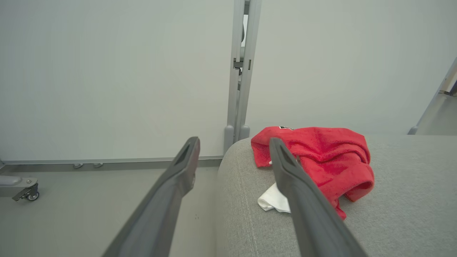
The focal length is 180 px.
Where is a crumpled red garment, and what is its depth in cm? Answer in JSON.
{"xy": [321, 157], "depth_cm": 25.6}
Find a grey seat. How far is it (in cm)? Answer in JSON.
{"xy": [393, 206], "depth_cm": 24.9}
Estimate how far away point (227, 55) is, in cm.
58.2
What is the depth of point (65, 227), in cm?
52.4
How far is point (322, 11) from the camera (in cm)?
54.8
